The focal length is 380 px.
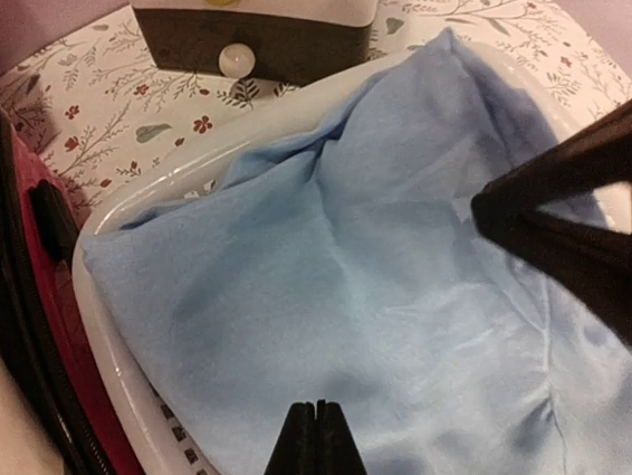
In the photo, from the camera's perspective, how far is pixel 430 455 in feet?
0.518

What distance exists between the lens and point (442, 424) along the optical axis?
16.5 centimetres

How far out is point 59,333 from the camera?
13.7cm

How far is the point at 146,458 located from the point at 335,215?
0.428ft

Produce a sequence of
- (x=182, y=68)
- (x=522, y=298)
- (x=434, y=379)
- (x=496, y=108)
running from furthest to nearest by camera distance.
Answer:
(x=182, y=68) > (x=434, y=379) > (x=522, y=298) > (x=496, y=108)

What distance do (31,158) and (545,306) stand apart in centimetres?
31.1

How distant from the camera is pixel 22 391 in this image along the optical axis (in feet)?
0.424

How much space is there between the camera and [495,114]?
0.123 meters

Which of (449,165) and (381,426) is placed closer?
(449,165)

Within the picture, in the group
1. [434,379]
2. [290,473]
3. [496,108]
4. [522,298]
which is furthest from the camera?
[434,379]

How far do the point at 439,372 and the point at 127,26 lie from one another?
0.436 metres

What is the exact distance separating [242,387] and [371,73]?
0.157 metres

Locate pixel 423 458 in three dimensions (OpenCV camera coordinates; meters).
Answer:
(0.051, 0.106, 0.157)

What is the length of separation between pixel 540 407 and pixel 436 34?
13.62 inches

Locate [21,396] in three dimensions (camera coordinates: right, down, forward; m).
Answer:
(-0.133, 0.073, 0.127)

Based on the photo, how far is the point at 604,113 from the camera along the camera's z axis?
0.317 meters

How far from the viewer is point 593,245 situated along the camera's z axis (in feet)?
0.307

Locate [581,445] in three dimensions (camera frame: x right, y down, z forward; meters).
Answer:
(0.146, 0.116, 0.153)

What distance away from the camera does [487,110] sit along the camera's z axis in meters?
0.123

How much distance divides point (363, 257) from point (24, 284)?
155 mm

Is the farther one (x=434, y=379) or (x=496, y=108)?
(x=434, y=379)

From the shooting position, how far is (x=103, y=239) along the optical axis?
0.430 ft

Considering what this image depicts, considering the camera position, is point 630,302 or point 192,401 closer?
point 630,302
